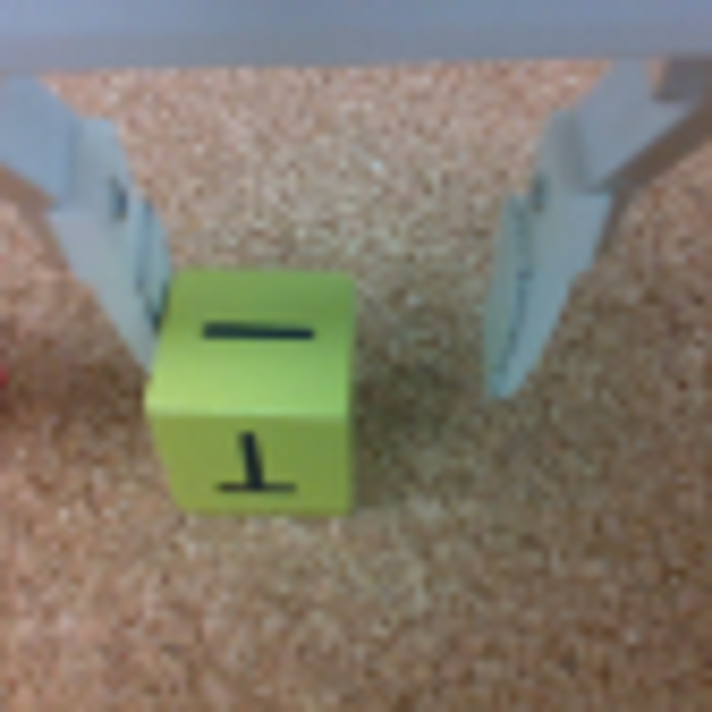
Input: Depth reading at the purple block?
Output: not in this picture
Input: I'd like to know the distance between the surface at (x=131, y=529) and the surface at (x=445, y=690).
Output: 2.5 inches
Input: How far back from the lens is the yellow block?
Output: 6.0 inches
